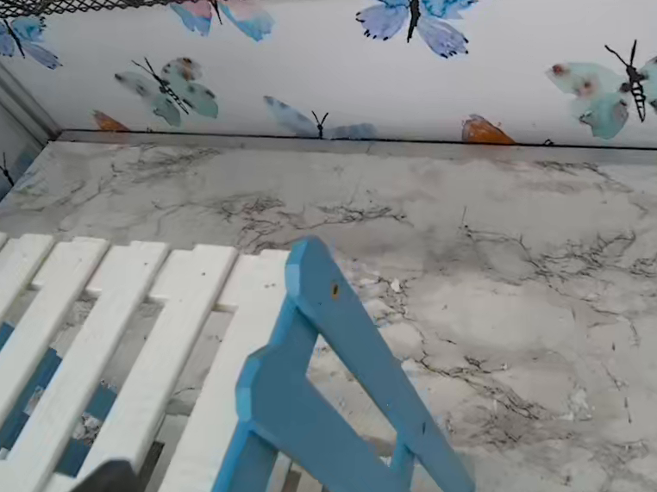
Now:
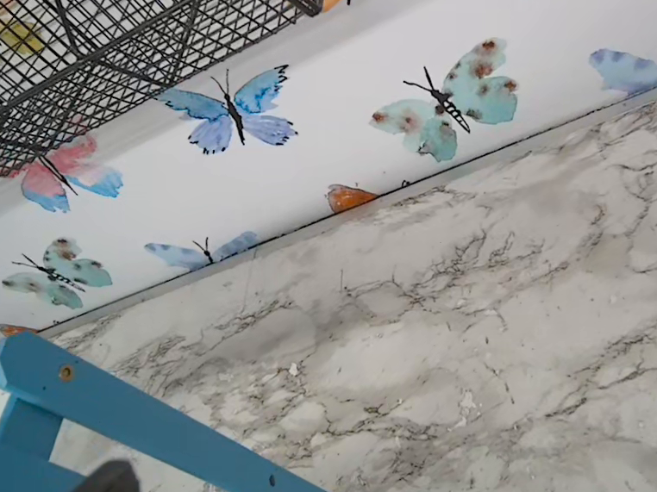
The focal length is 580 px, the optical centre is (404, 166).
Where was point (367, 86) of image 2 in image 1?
[564, 35]
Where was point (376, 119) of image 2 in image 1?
[555, 71]
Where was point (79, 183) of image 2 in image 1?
[229, 14]
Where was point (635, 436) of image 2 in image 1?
out of view
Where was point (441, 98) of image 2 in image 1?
[633, 77]
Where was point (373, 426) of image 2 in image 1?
[471, 379]
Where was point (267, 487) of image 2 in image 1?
[418, 432]
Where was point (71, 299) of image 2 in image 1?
[172, 115]
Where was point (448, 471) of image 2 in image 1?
[544, 458]
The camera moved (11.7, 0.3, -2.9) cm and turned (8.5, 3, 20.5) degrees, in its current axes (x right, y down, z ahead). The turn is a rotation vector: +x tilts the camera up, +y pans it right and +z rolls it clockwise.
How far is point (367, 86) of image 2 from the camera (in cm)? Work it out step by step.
Same point in image 1: (564, 35)
Lens distortion: small, but non-square pixels can throw off triangulation
Depth ≈ 54.7 cm
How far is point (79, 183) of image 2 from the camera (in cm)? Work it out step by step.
Same point in image 1: (229, 14)
Lens distortion: small, but non-square pixels can throw off triangulation
Depth ≈ 62.5 cm
